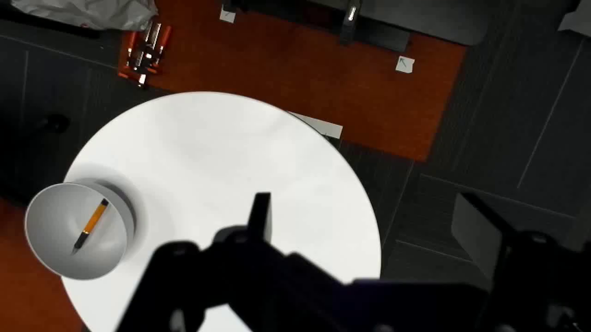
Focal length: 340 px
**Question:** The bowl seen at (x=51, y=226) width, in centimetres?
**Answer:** About 17.8 cm

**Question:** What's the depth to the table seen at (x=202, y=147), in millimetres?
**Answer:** About 581 mm

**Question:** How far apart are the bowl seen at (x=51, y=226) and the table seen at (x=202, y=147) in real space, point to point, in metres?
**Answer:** About 0.305 m

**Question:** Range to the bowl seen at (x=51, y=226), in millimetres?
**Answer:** About 598 mm

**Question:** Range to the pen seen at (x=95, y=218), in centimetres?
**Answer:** About 59.8 cm

